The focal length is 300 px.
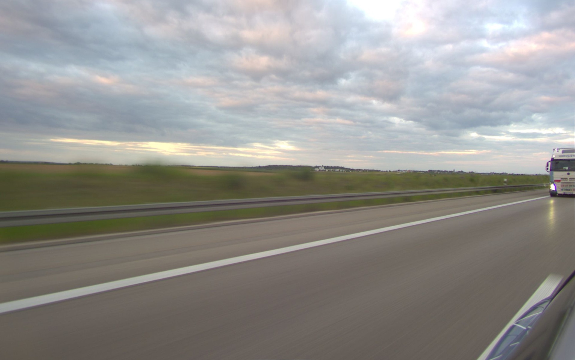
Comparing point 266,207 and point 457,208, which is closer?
point 266,207

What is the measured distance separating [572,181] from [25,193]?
1322 inches

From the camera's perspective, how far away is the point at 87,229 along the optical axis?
719 cm

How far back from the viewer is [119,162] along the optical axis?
11583 mm

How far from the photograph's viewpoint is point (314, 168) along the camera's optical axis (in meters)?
16.6

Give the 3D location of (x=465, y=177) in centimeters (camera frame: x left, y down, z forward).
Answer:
(-1852, 11, 3035)

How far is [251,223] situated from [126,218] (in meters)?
3.44

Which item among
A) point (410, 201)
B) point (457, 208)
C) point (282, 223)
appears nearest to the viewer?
point (282, 223)

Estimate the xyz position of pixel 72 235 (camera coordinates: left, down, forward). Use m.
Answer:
(4.77, 1.29, 6.73)

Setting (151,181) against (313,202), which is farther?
(313,202)

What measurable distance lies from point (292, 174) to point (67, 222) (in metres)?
10.7

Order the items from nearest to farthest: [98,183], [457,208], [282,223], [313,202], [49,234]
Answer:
[49,234] → [282,223] → [98,183] → [313,202] → [457,208]

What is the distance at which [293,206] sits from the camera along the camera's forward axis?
11.7 metres

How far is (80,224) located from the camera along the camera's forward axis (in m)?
7.23

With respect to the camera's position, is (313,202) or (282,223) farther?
(313,202)

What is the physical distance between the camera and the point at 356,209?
13.2m

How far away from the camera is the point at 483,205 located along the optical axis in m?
15.1

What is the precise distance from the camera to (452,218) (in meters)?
10.5

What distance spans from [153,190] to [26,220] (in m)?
4.66

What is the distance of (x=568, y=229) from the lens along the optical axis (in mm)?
8424

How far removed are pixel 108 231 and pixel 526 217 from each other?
44.9ft

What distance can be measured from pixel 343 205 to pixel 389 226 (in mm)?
4480

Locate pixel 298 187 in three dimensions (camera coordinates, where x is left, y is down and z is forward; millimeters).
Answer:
(-732, 517, 15195)
